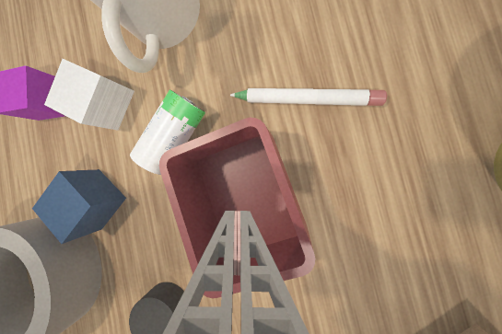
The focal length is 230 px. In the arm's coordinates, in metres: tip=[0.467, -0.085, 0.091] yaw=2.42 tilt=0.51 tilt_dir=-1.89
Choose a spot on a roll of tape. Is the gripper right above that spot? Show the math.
Roll of tape: pixel (7, 293)
Spot straight below the gripper: (257, 196)
Gap right in the picture ≈ -0.233 m
Gap up in the picture ≈ -0.097 m
Picture right, in the arm's axes = (cos(yaw), sin(yaw)) = (cos(2.42), sin(2.42)) = (-0.751, 0.661)
Picture up, in the arm's axes = (-sin(yaw), cos(yaw)) = (-0.661, -0.751)
Move = gap right · picture right + gap up · picture up = -0.233 · (-0.751, 0.661) + (-0.097) · (-0.661, -0.751) = (0.239, -0.081) m
Goal = tip + move = (0.467, -0.085) + (0.239, -0.081) = (0.706, -0.166) m
Length of the move = √(0.239² + (-0.081)²) = 0.252 m
Lined up (within 0.02 m)? 0.252 ≥ 0.02, so no
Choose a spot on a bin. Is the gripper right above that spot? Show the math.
Bin: pixel (237, 190)
Spot straight below the gripper: (257, 196)
Gap right in the picture ≈ -0.017 m
Gap up in the picture ≈ 0.004 m
Picture right, in the arm's axes = (cos(yaw), sin(yaw)) = (cos(2.42), sin(2.42)) = (-0.751, 0.661)
Picture up, in the arm's axes = (-sin(yaw), cos(yaw)) = (-0.661, -0.751)
Move = gap right · picture right + gap up · picture up = -0.017 · (-0.751, 0.661) + 0.004 · (-0.661, -0.751) = (0.010, -0.014) m
Goal = tip + move = (0.467, -0.085) + (0.010, -0.014) = (0.477, -0.099) m
Length of the move = √(0.010² + (-0.014)²) = 0.017 m
Lined up (within 0.02 m)? 0.017 < 0.02, so yes
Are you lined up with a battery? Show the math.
Battery: pixel (167, 131)
Spot straight below the gripper: (257, 196)
Gap right in the picture ≈ -0.064 m
Gap up in the picture ≈ 0.050 m
Picture right, in the arm's axes = (cos(yaw), sin(yaw)) = (cos(2.42), sin(2.42)) = (-0.751, 0.661)
Picture up, in the arm's axes = (-sin(yaw), cos(yaw)) = (-0.661, -0.751)
Move = gap right · picture right + gap up · picture up = -0.064 · (-0.751, 0.661) + 0.050 · (-0.661, -0.751) = (0.015, -0.080) m
Goal = tip + move = (0.467, -0.085) + (0.015, -0.080) = (0.482, -0.165) m
Length of the move = √(0.015² + (-0.080)²) = 0.081 m
Lined up (within 0.02 m)? 0.081 ≥ 0.02, so no
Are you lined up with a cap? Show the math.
Cap: pixel (154, 314)
Spot straight below the gripper: (257, 196)
Gap right in the picture ≈ -0.076 m
Gap up in the picture ≈ -0.089 m
Picture right, in the arm's axes = (cos(yaw), sin(yaw)) = (cos(2.42), sin(2.42)) = (-0.751, 0.661)
Picture up, in the arm's axes = (-sin(yaw), cos(yaw)) = (-0.661, -0.751)
Move = gap right · picture right + gap up · picture up = -0.076 · (-0.751, 0.661) + (-0.089) · (-0.661, -0.751) = (0.116, 0.017) m
Goal = tip + move = (0.467, -0.085) + (0.116, 0.017) = (0.583, -0.068) m
Length of the move = √(0.116² + 0.017²) = 0.117 m
Lined up (within 0.02 m)? 0.117 ≥ 0.02, so no
